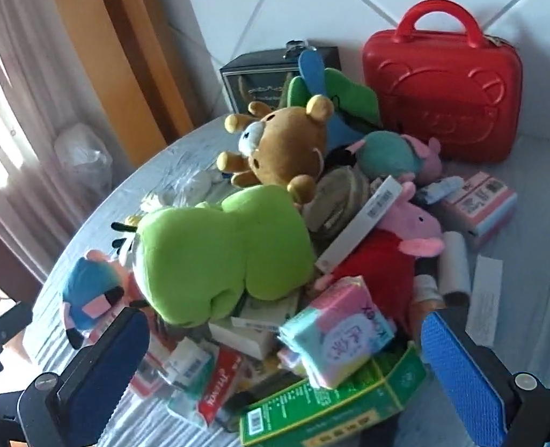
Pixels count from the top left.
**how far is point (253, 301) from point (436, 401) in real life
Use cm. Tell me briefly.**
Point (436, 401) and point (253, 301) are 24.5 cm apart.

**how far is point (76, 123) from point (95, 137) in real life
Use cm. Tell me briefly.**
Point (95, 137) and point (76, 123) are 19.0 cm apart.

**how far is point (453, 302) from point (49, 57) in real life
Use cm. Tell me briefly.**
Point (49, 57) and point (453, 302) are 183.1 cm apart.

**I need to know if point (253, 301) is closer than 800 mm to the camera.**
yep

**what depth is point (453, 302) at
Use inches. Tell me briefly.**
From the lens, point (453, 302) is about 14.3 in away.

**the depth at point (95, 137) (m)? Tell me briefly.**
The distance between the lens and point (95, 137) is 1.350 m.

